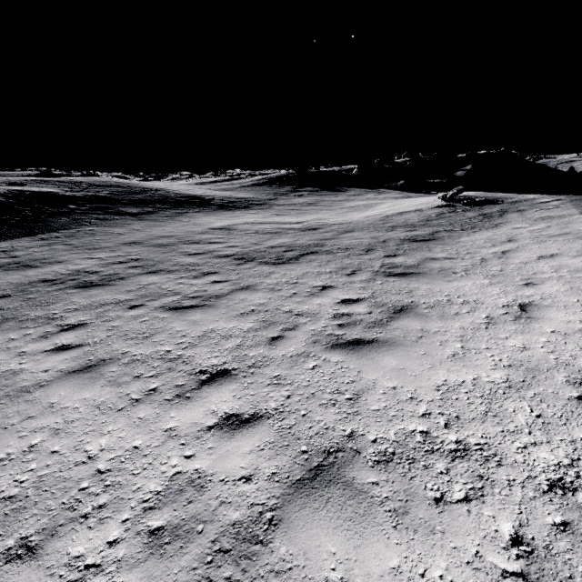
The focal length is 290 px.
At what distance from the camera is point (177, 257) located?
11711mm

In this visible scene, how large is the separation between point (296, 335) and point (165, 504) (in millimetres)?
3244

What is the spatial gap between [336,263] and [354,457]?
7524mm

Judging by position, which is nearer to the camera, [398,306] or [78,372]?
[78,372]

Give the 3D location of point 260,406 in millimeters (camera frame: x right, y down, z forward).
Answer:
(-381, 1450, 3639)

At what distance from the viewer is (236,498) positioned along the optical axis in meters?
2.55

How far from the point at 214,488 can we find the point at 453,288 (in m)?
6.61

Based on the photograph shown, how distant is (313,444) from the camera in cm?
304

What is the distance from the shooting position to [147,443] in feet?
10.5

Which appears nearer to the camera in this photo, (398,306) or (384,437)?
(384,437)

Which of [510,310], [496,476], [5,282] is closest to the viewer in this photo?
[496,476]

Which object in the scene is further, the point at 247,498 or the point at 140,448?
the point at 140,448

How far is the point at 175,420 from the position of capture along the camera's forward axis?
351cm

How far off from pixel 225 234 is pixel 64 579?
14.7m

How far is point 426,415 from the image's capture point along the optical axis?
3.33m

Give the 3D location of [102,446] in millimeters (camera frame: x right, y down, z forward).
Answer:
(-2082, 1711, 3211)

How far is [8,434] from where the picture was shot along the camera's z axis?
3479mm

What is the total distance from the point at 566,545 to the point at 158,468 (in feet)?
10.9

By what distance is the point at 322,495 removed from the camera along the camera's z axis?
2525mm

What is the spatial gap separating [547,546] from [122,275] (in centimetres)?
1097

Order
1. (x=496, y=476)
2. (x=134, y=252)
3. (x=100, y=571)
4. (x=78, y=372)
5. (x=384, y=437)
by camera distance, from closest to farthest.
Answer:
(x=100, y=571), (x=496, y=476), (x=384, y=437), (x=78, y=372), (x=134, y=252)

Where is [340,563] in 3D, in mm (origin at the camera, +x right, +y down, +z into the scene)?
(350, 1923, 2055)

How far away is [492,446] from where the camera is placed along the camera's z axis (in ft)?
9.30
